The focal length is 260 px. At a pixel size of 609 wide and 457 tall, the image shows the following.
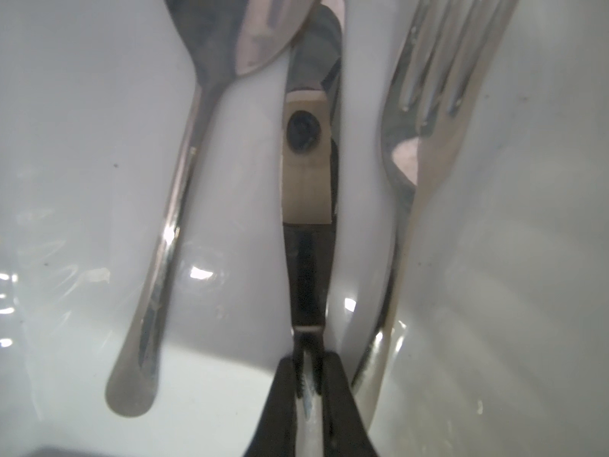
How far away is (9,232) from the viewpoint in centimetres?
6.9

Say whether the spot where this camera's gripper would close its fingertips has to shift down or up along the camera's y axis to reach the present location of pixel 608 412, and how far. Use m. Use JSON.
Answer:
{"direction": "down", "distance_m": 0.018}

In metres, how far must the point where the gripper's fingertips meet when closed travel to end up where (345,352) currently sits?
0.020

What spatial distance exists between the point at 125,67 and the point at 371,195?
0.065 m

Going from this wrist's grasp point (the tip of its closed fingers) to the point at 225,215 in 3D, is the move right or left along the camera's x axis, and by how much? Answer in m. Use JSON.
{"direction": "left", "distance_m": 0.020}

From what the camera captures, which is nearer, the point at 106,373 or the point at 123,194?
the point at 123,194

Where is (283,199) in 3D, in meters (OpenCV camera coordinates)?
(-0.005, -0.007, 0.067)

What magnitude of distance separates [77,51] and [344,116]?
2.41 inches

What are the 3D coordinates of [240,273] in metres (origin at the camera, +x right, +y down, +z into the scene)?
(-0.019, 0.012, 0.076)

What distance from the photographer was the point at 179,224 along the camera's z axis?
0.070 metres

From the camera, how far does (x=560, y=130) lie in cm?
6.5

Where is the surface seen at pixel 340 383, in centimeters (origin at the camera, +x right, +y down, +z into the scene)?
(1.0, 4.1, 7.4)

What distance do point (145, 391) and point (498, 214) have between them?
0.125m

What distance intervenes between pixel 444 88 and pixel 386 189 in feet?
0.083

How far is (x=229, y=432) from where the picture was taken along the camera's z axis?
100 millimetres

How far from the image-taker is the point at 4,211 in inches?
2.63

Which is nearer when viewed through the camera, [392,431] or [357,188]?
[357,188]

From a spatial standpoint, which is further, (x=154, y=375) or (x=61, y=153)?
(x=154, y=375)

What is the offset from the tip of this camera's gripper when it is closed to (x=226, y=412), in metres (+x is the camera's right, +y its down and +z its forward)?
(-0.028, 0.014, 0.001)

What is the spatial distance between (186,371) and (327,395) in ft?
0.165

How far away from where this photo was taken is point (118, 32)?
55 millimetres

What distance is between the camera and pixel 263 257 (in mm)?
74

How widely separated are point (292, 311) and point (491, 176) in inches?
2.60

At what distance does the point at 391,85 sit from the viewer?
0.060 metres

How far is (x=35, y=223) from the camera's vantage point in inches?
2.69
